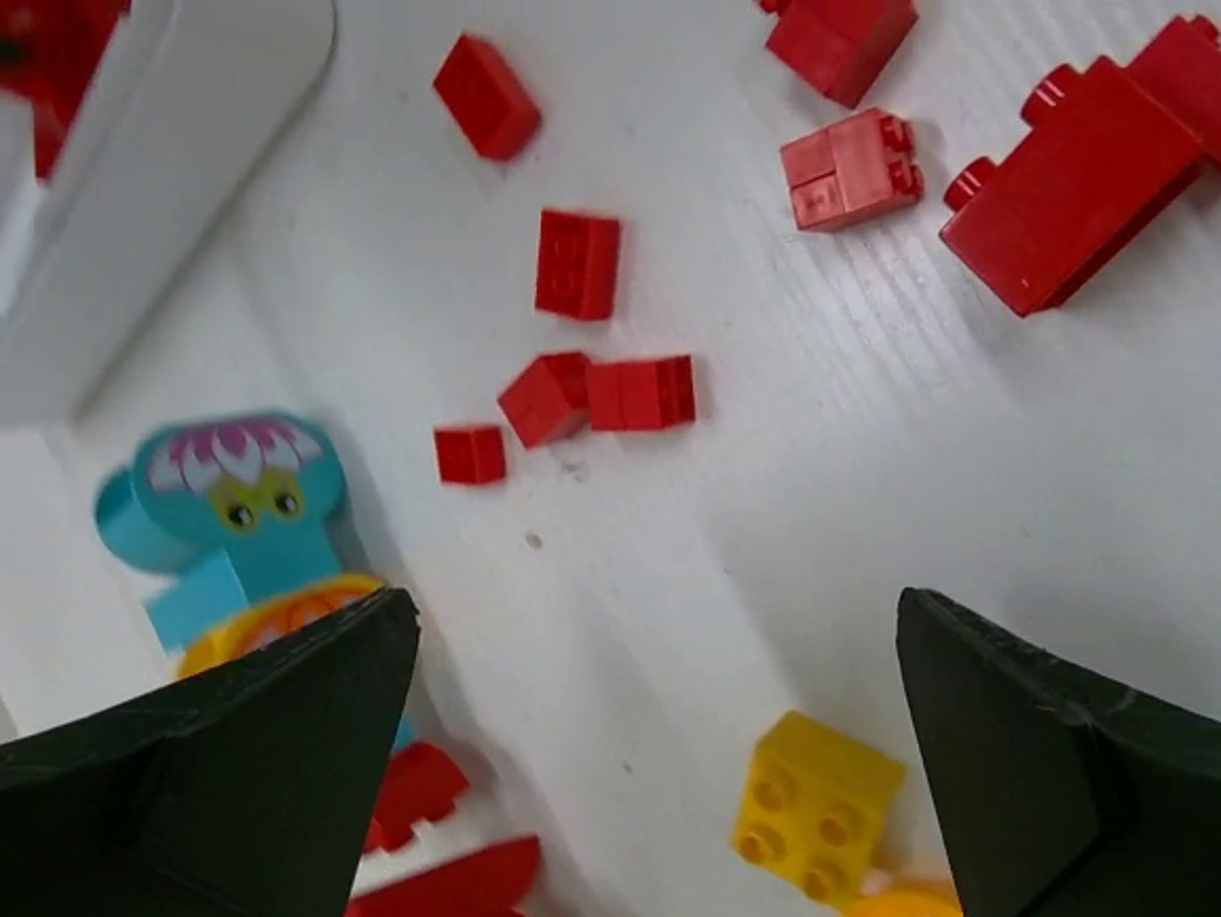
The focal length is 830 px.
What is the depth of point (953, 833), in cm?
12.1
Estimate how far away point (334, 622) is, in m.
0.126
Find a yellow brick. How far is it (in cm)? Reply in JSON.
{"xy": [818, 787], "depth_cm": 18.1}
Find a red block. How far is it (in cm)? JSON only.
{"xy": [480, 89], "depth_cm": 19.4}
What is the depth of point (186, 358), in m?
0.306
